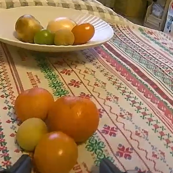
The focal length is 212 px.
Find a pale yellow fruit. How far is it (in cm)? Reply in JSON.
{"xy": [32, 134], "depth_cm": 15.8}
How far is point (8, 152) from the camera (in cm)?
16.2
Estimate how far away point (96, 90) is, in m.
0.24
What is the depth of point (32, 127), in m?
0.16
